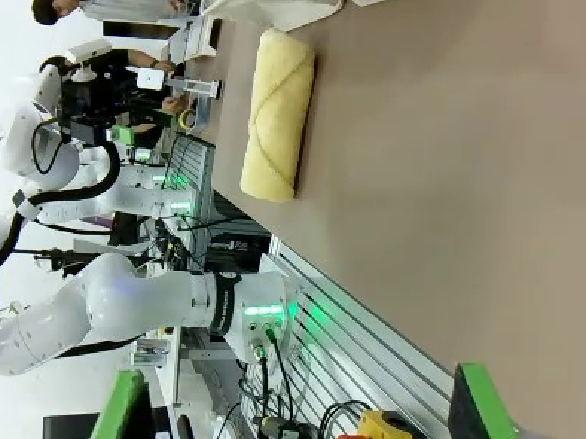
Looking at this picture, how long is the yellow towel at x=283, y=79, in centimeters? About 21.2 centimeters.
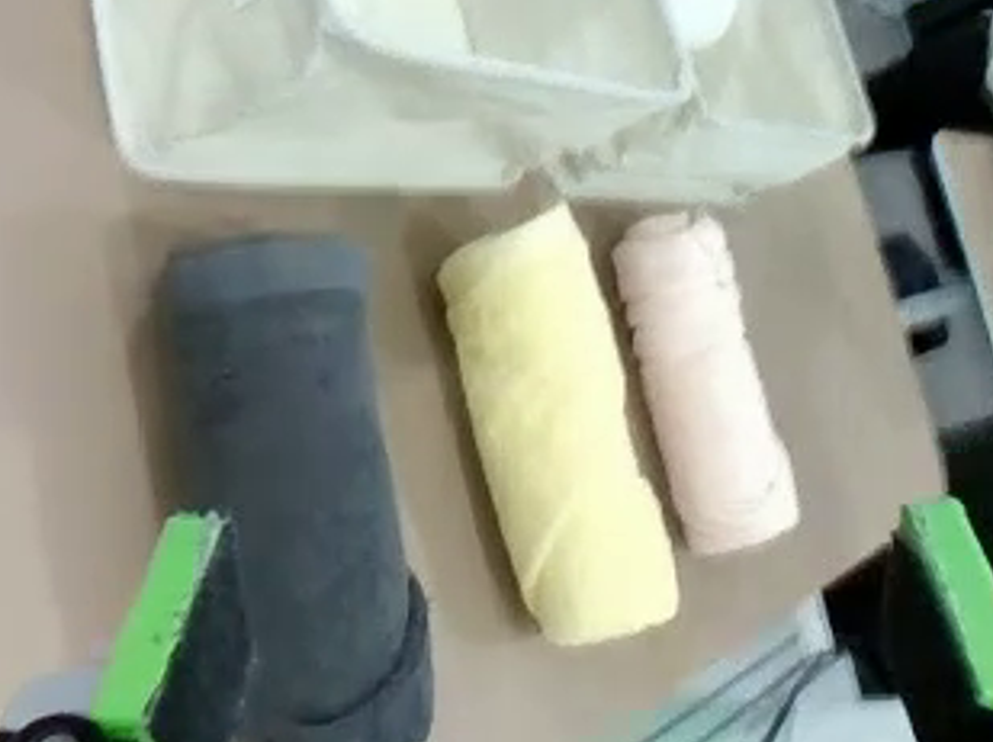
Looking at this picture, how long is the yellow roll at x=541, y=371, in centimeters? About 20.6 centimeters.
